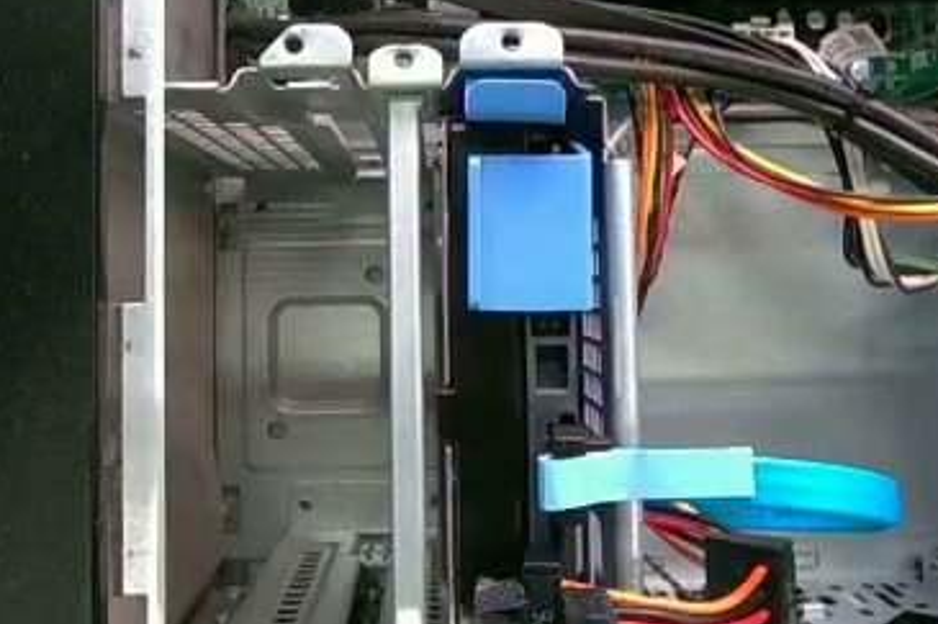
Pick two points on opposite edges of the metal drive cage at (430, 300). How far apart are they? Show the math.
Real span ≈ 9.0 cm
Edges: (378, 51), (489, 576)
Apparent span = √((489 - 378)² + (576 - 51)²) = 537 px
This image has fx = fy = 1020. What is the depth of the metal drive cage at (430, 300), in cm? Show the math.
Distance = focal length × real span / apparent span = 1020 × 9.0 / 537 = 17.1 cm
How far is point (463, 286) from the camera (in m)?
0.17
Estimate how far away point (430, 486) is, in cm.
17.2
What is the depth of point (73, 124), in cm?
15.0
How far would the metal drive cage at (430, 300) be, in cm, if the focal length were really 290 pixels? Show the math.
Distance = focal length × real span / apparent span = 290 × 9.0 / 537 = 4.9 cm
